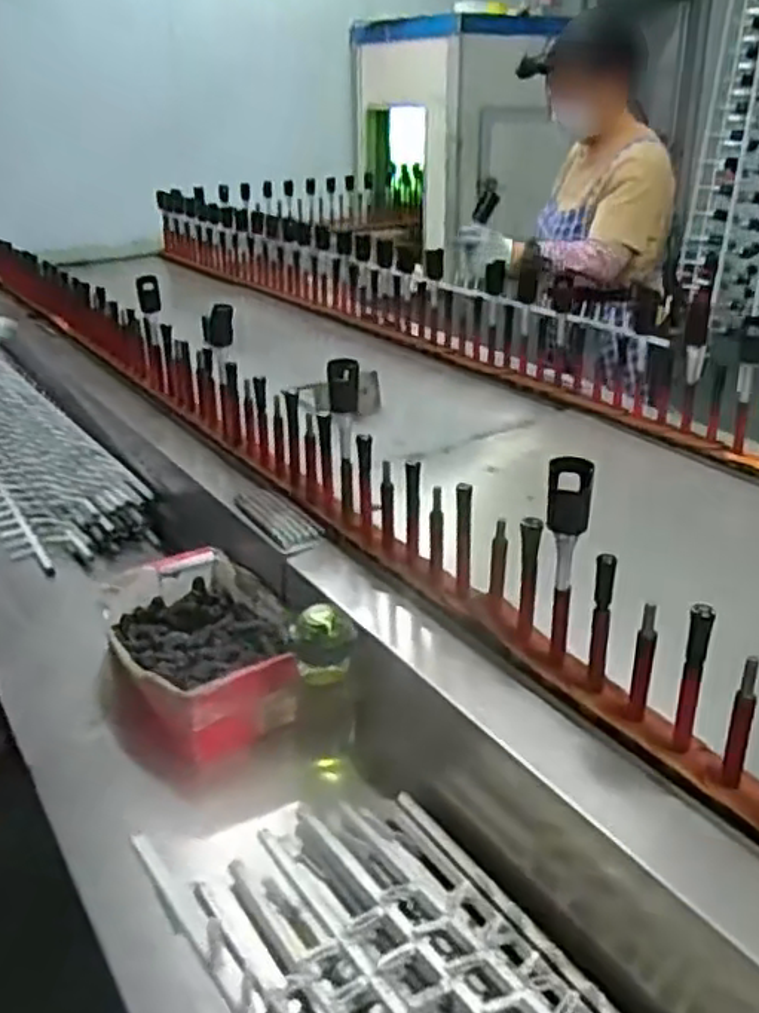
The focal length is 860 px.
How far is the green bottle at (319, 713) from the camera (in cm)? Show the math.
Edge pixels: (323, 603), (323, 801)
True span ≈ 24.4 cm
Span in the image = 801 - 603 = 198 px
Distance = focal length × true span / span in the image = 860 × 24.4 / 198 = 106.0 cm
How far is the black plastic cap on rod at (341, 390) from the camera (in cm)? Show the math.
Edge pixels: (343, 358), (343, 415)
True span ≈ 7.8 cm
Span in the image = 415 - 358 = 57 px
Distance = focal length × true span / span in the image = 860 × 7.8 / 57 = 117.7 cm
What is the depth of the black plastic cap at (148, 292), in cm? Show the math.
Edge pixels: (145, 274), (151, 315)
True span ≈ 8.6 cm
Span in the image = √((151 - 145)² + (315 - 274)²) = 41 px
Distance = focal length × true span / span in the image = 860 × 8.6 / 41 = 180.4 cm
